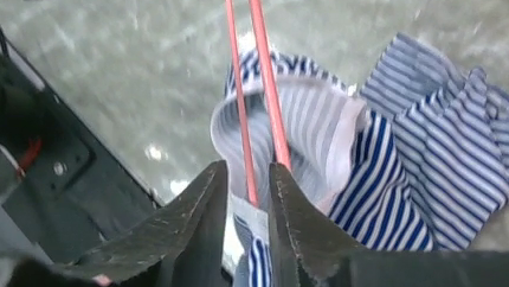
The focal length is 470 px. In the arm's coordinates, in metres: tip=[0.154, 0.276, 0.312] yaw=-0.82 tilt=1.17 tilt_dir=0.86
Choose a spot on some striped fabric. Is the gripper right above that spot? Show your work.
Striped fabric: pixel (410, 161)
Where the gripper would land: (342, 224)
Error right in the picture ≈ 0.063 m
Error up in the picture ≈ 0.050 m
Picture right, in the arm's axes = (cos(yaw), sin(yaw)) = (cos(-0.82), sin(-0.82)) = (0.682, -0.731)
Picture up, in the arm's axes = (-sin(yaw), cos(yaw)) = (0.731, 0.682)
Move = error right × picture right + error up × picture up = 0.063 × (0.682, -0.731) + 0.050 × (0.731, 0.682) = (0.080, -0.012) m
New position = tip + move = (0.154, 0.276) + (0.080, -0.012) = (0.234, 0.264) m
Distance to move = √(0.080² + (-0.012)²) = 0.081 m
Lined up (within 0.02 m)? 0.081 ≥ 0.02, so no
